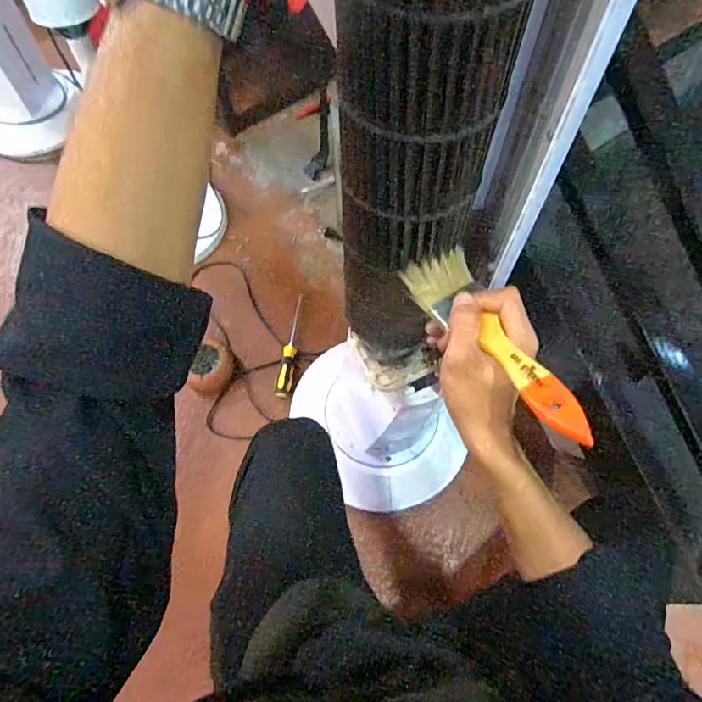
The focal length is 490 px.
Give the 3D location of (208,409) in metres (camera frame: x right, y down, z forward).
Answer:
(-0.287, 0.118, 0.981)

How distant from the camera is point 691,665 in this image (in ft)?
2.626

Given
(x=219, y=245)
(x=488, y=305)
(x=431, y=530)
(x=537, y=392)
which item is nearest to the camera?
(x=537, y=392)

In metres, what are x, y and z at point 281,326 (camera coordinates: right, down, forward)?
(-0.152, -0.053, 1.061)

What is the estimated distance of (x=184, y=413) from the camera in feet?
3.134

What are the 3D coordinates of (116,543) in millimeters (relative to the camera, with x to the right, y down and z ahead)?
(-136, 111, 283)

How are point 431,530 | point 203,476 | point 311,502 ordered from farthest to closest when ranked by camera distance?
1. point 203,476
2. point 431,530
3. point 311,502

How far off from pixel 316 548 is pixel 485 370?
349mm

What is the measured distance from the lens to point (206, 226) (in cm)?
114.6

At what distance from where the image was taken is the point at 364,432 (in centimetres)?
88.7

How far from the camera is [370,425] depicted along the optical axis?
0.883 meters

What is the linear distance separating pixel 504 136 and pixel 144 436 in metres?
0.333

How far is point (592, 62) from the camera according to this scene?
25.4 centimetres

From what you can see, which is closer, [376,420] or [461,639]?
[461,639]

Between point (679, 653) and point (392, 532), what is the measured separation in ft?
1.697

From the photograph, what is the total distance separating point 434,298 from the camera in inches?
15.82

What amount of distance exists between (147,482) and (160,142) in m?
0.192

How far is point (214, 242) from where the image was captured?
3.793 ft

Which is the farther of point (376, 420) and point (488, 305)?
point (376, 420)

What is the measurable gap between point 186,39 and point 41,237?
110 millimetres

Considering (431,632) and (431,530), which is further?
(431,530)

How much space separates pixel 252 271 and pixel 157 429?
885 mm

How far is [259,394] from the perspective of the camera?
102.1 cm
